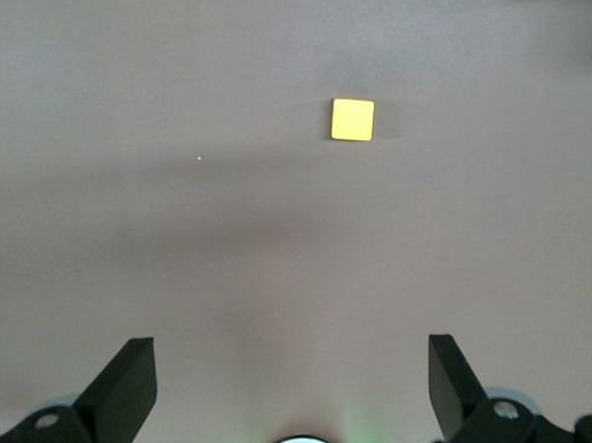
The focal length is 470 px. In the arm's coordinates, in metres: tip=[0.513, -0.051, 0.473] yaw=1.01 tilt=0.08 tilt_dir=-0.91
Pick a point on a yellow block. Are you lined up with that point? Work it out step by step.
Yellow block: at (351, 119)
Going straight down, the gripper lands at: (320, 154)
Offset right in the picture ≈ 0.040 m
Offset up in the picture ≈ 0.050 m
Picture right, in the arm's axes = (cos(yaw), sin(yaw)) = (cos(1.01), sin(1.01)) = (0.532, 0.847)
Picture up, in the arm's axes = (-sin(yaw), cos(yaw)) = (-0.847, 0.532)
Move = offset right × picture right + offset up × picture up = 0.040 × (0.532, 0.847) + 0.050 × (-0.847, 0.532) = (-0.021, 0.060) m
New position = tip + move = (0.513, -0.051) + (-0.021, 0.060) = (0.492, 0.009) m
Length of the move = √((-0.021)² + 0.060²) = 0.064 m
Lined up (within 0.02 m)? 0.064 ≥ 0.02, so no
